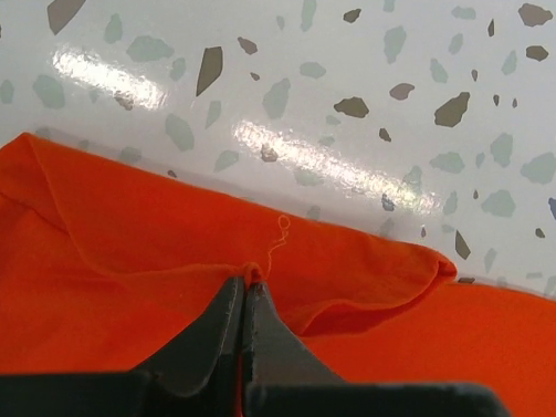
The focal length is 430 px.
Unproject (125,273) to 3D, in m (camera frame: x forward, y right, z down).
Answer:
(0.208, -0.075, 0.032)

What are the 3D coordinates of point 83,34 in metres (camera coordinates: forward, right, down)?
(0.211, -0.096, -0.085)

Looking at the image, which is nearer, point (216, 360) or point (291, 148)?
point (216, 360)

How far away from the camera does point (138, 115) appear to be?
21.9cm

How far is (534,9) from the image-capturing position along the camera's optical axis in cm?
24.4

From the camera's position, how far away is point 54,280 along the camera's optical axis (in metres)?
0.218

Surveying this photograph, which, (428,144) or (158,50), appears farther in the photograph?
(428,144)

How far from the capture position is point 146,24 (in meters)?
0.214

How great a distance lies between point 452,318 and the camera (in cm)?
25.7

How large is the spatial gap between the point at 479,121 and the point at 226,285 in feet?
0.616

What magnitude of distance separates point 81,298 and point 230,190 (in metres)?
0.096

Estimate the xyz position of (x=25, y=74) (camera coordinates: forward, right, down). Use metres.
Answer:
(0.209, -0.124, -0.066)

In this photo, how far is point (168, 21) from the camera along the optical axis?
216mm

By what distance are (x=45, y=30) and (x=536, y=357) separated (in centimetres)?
33.6

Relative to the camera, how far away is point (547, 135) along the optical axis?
0.836ft

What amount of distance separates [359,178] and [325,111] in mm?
41

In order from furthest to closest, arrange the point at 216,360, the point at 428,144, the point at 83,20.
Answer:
the point at 428,144 → the point at 83,20 → the point at 216,360

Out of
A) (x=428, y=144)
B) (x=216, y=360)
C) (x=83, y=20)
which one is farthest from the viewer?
(x=428, y=144)

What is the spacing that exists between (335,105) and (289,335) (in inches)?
6.50

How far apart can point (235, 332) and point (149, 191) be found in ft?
0.439

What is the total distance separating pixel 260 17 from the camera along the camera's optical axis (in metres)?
0.222

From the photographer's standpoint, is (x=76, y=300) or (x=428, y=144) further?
(x=428, y=144)

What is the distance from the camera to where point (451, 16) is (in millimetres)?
237
